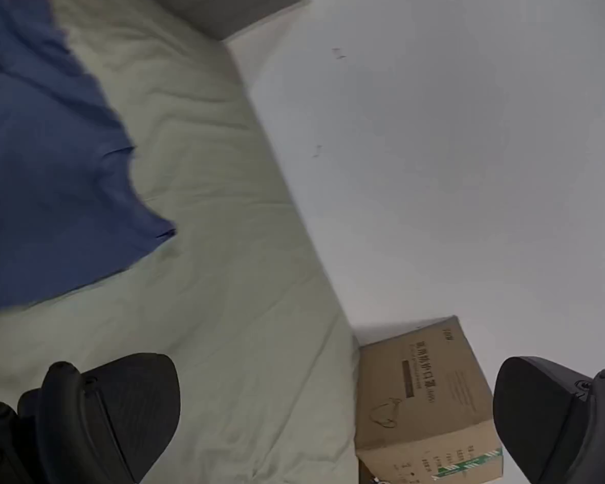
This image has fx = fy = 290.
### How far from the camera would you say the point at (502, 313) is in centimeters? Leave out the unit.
117

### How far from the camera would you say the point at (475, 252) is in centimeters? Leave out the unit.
110

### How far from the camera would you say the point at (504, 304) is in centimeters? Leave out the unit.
115

